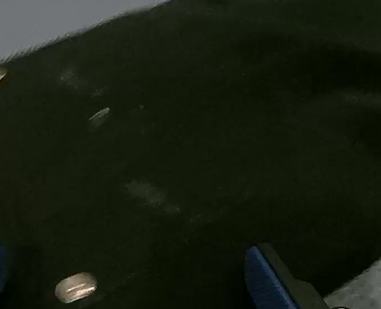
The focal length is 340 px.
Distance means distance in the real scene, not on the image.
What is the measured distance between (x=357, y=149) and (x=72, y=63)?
0.16m

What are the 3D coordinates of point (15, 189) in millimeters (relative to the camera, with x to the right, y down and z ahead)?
(-79, 16, 142)

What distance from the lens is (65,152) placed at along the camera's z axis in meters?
0.15

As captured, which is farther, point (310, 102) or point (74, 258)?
point (310, 102)

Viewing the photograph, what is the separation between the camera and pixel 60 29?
25.1 centimetres

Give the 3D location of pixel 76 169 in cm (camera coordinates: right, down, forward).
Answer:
(-5.2, 0.7, 15.1)

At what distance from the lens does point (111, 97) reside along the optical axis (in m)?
0.17

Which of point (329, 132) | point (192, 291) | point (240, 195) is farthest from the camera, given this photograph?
point (329, 132)

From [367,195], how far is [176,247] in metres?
0.09

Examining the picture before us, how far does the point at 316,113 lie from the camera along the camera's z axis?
17.4 cm

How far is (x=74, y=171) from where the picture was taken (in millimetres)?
150

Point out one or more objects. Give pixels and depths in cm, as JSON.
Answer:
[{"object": "black pants", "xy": [179, 153], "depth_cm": 15.8}]

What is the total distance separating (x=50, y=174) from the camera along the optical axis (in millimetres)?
148

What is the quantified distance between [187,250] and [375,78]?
149mm

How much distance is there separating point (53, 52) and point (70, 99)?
4.2cm

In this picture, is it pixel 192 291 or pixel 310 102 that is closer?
pixel 192 291

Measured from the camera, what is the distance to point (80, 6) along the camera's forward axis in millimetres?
270

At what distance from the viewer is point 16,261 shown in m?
0.12
